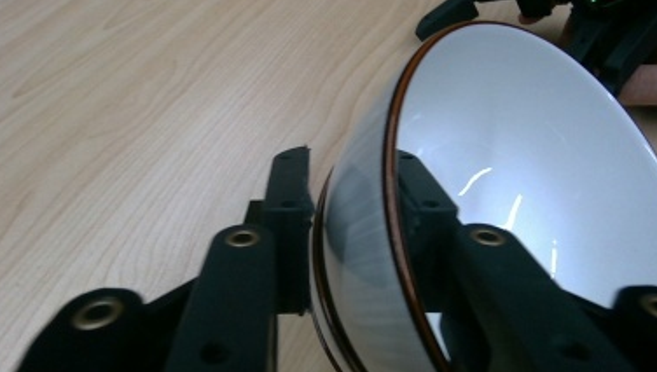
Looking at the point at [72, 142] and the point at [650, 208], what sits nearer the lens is the point at [650, 208].
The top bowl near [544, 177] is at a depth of 0.17 meters.
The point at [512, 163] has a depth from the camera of 0.17 meters.
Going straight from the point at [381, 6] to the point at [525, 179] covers 0.20 meters.
